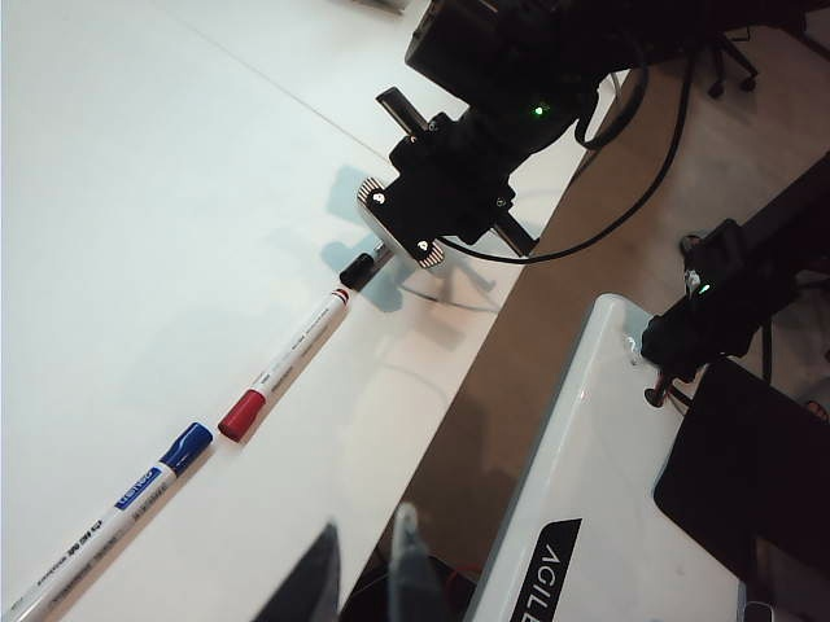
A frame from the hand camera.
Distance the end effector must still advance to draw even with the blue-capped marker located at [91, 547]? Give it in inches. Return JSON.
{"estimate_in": 5.7}
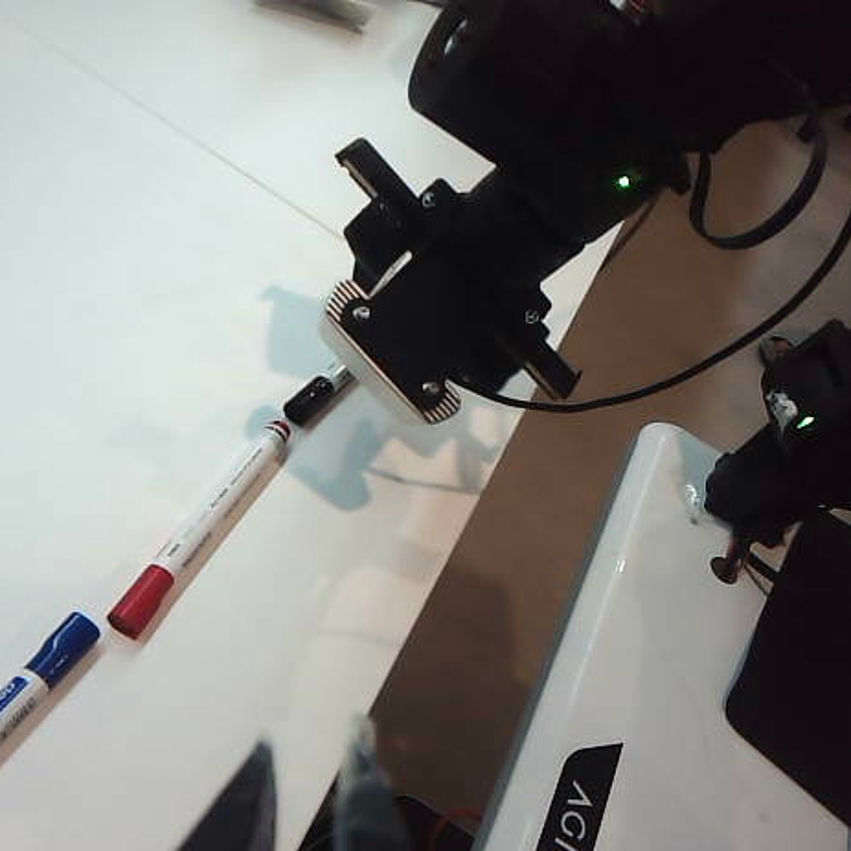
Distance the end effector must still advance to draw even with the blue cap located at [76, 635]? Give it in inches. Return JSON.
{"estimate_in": 8.4}
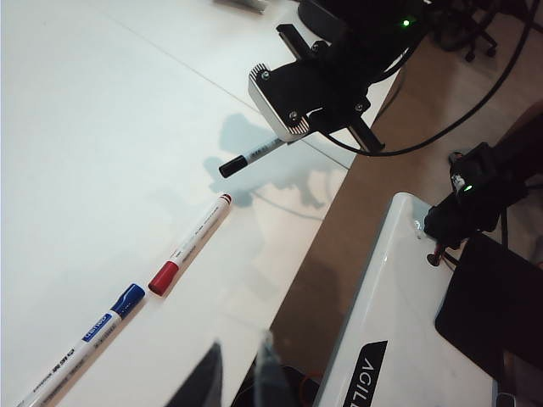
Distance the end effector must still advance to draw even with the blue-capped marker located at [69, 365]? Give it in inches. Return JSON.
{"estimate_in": 5.7}
